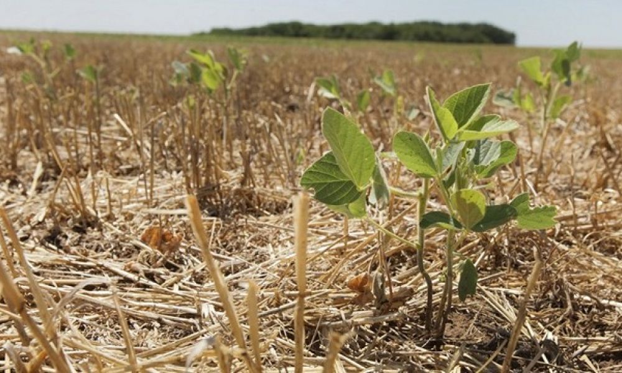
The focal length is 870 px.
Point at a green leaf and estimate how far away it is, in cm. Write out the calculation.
Location: (349, 147)
Edge pixels: (328, 108), (368, 184)
Size in the image = sqrt((368 - 328)^2 + (184 - 108)^2) = 86 px
Real size: about 5.6 cm
Depth = focal length * real size / size in the image = 870 * 5.6 / 86 = 56.7 cm
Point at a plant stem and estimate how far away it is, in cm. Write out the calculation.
Location: (420, 253)
Edge pixels: (424, 179), (428, 332)
Size in the image = sqrt((428 - 424)^2 + (332 - 179)^2) = 153 px
Real size: about 10.9 cm
Depth = focal length * real size / size in the image = 870 * 10.9 / 153 = 62.0 cm
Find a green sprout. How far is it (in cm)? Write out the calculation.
Location: (436, 173)
Edge pixels: (324, 154), (554, 216)
Size in the image = sqrt((554 - 324)^2 + (216 - 154)^2) = 238 px
Real size: about 16.0 cm
Depth = focal length * real size / size in the image = 870 * 16.0 / 238 = 58.5 cm
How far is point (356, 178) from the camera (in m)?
0.574
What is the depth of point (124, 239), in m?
0.840
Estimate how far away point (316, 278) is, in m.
0.723
